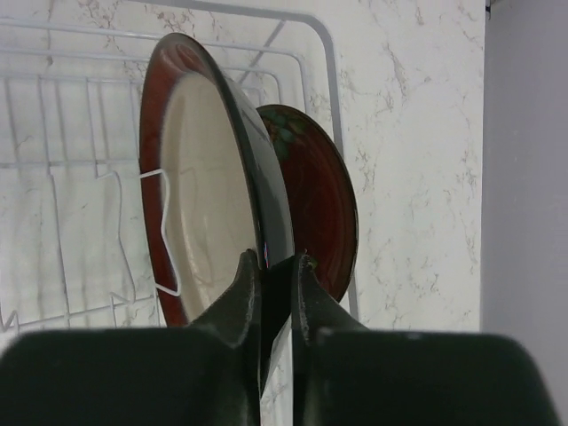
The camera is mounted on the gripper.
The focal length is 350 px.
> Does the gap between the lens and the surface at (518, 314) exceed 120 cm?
No
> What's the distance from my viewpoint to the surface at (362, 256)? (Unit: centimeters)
The surface at (362, 256) sits about 39.4 cm away.
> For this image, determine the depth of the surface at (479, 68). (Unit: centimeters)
Its depth is about 48.7 cm.
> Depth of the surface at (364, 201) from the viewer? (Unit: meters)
0.395 m.
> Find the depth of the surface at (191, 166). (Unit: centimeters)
Estimated at 21.7 cm.
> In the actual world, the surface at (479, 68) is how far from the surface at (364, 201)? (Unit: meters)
Roughly 0.282 m in a straight line.
